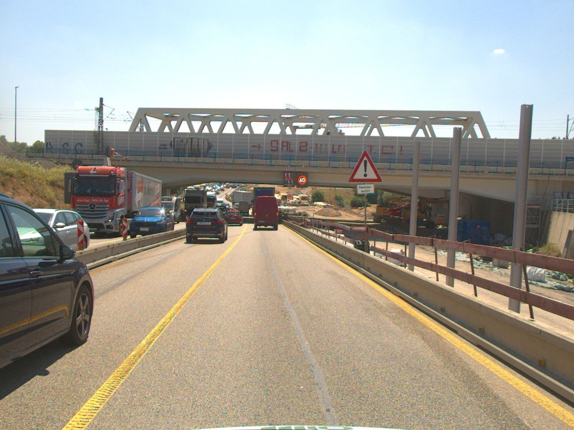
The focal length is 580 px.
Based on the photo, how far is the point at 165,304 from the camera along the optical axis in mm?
9486

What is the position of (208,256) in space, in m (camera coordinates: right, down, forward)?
(-2.67, 1.34, 19.79)

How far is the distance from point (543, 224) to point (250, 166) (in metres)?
33.2

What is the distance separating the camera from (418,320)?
8.51 meters

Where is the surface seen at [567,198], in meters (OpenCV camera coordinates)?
(26.74, -1.48, 55.76)

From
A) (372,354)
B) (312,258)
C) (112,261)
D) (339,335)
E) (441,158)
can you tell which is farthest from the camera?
(441,158)

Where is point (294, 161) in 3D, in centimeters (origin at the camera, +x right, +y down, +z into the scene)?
(95, -629, 7100)

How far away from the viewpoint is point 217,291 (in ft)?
36.3

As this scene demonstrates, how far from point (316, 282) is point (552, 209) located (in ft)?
193

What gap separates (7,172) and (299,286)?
39.7m

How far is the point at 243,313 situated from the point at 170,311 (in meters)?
1.11

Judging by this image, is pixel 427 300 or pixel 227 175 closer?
pixel 427 300

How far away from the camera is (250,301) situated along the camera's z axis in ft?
32.4

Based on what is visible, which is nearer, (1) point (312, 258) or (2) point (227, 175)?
(1) point (312, 258)

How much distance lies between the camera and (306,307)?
9.39 meters

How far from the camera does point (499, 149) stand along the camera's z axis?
3017 inches

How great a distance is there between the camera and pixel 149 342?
667cm

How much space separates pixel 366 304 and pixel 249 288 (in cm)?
267

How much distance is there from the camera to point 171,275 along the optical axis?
13.7m

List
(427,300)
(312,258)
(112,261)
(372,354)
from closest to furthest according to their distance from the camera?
(372,354), (427,300), (112,261), (312,258)

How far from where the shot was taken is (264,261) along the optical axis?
18.0 metres

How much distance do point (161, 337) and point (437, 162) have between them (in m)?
74.8

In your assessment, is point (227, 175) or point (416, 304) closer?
point (416, 304)
